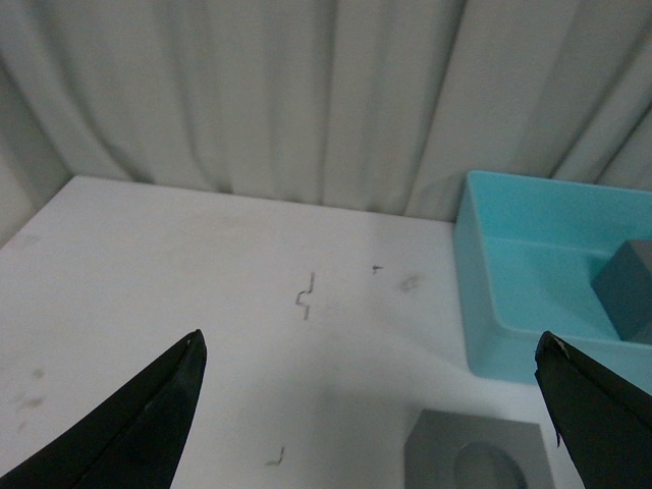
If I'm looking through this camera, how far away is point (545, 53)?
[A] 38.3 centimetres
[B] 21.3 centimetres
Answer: A
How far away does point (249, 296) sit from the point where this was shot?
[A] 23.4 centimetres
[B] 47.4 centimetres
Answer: B
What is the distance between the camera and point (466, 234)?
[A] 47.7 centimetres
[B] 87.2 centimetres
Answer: A
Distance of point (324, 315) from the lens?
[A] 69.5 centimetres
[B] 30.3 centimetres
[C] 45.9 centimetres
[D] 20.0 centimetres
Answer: C
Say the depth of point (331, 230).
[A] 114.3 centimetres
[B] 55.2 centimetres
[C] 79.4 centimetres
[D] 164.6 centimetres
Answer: B
